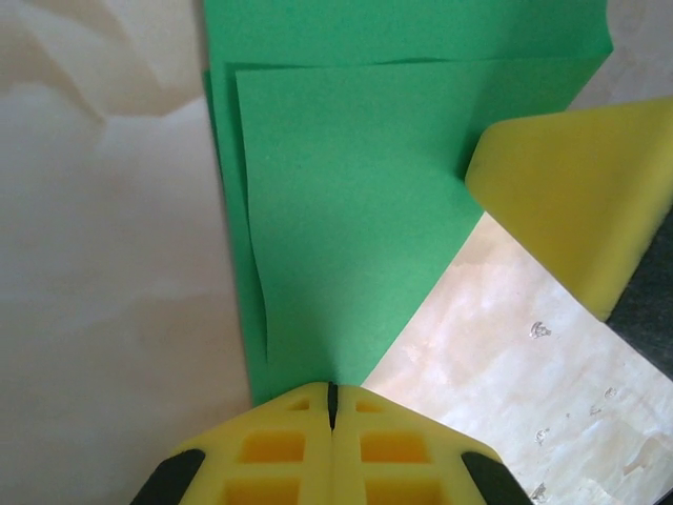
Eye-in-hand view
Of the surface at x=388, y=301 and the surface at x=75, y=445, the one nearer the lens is the surface at x=75, y=445.
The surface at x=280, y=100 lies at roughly 2.6 inches from the camera.
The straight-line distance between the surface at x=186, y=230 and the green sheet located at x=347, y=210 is 1.2 inches.
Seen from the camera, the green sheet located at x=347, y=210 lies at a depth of 3.1 inches.
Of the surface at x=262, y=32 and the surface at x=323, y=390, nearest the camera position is the surface at x=262, y=32.
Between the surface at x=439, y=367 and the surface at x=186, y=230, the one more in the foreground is the surface at x=186, y=230.
